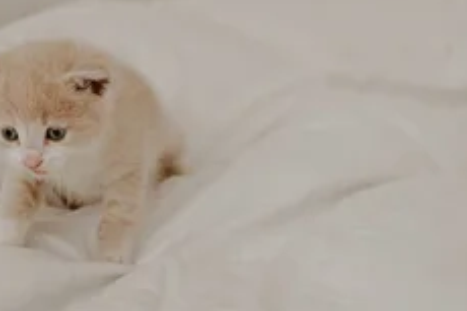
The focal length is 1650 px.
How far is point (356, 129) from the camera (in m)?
0.977
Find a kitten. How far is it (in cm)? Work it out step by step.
Position in the image: (74, 137)
Edges: (1, 53), (141, 222)
Apparent size = sqrt((141 - 1)**2 + (222 - 53)**2) = 219 px
True size ~ 12.0 cm
Depth = focal length * true size / apparent size = 1650 * 12.0 / 219 = 90.4 cm
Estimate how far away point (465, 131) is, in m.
0.987
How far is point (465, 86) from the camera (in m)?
1.066
